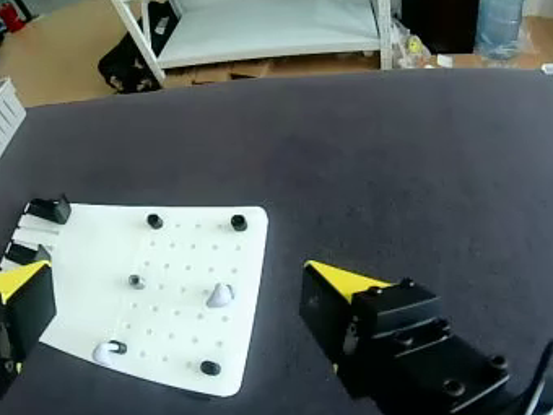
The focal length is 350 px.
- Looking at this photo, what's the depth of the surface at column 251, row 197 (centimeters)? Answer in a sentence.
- In this image, the depth of the surface at column 251, row 197 is roughly 31.3 centimeters.
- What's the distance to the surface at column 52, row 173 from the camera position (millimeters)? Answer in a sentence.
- The distance between the lens and the surface at column 52, row 173 is 381 millimeters.
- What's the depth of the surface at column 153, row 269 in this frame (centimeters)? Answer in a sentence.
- The surface at column 153, row 269 lies at roughly 28.5 centimeters from the camera.
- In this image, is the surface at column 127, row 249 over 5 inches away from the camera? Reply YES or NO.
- YES.
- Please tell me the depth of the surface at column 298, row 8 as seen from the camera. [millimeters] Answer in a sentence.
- Seen from the camera, the surface at column 298, row 8 lies at a depth of 1525 millimeters.
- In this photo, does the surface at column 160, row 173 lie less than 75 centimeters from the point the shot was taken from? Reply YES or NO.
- YES.
